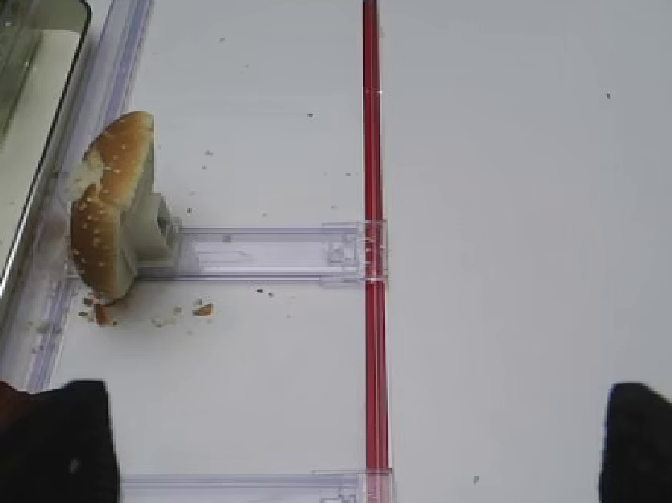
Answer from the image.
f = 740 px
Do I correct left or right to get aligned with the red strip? Right.
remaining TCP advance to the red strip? Roughly 19.9 centimeters.
